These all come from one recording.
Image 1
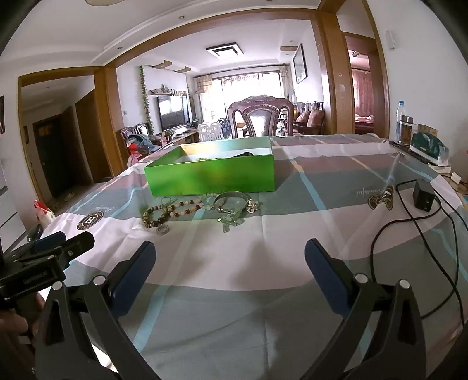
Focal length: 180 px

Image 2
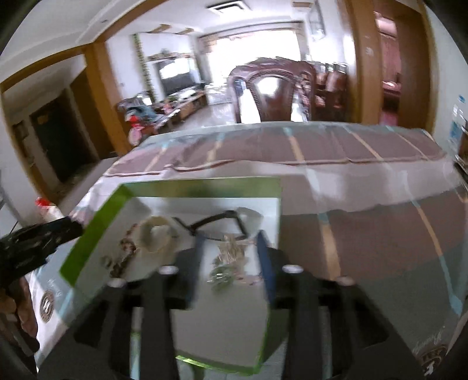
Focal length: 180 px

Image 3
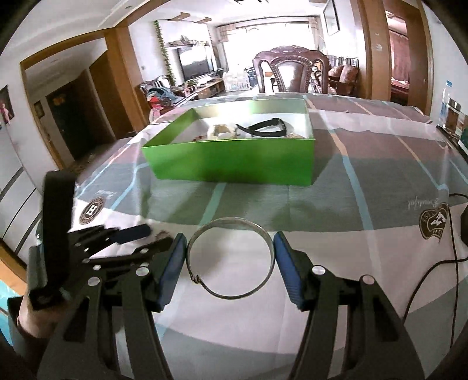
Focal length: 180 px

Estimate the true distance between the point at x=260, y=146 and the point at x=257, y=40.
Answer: 594.7 centimeters
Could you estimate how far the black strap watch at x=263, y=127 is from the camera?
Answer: 37.4 centimeters
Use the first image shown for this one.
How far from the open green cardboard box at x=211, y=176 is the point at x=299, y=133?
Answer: 278.6 centimeters
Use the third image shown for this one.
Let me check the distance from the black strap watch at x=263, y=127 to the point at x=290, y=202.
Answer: 21.4 centimeters
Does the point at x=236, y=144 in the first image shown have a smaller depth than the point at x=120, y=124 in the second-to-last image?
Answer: Yes
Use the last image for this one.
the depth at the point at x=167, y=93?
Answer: 270.1 centimeters
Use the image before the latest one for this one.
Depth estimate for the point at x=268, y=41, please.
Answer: 383.4 centimeters
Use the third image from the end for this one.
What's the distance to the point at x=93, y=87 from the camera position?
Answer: 236.4 centimeters
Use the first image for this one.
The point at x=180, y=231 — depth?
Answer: 26.5 centimeters
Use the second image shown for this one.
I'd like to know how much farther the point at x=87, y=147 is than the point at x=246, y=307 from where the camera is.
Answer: 289.6 centimeters
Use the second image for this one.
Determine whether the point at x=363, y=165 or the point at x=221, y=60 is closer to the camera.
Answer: The point at x=363, y=165
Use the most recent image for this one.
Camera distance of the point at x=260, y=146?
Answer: 21.8 centimeters
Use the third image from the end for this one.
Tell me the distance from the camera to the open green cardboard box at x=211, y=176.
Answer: 34.2 centimeters
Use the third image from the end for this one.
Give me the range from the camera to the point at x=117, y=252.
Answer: 22.8 centimeters
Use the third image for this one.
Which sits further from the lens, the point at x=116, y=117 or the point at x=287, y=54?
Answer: The point at x=116, y=117
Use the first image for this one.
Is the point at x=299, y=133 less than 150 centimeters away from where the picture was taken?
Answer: No
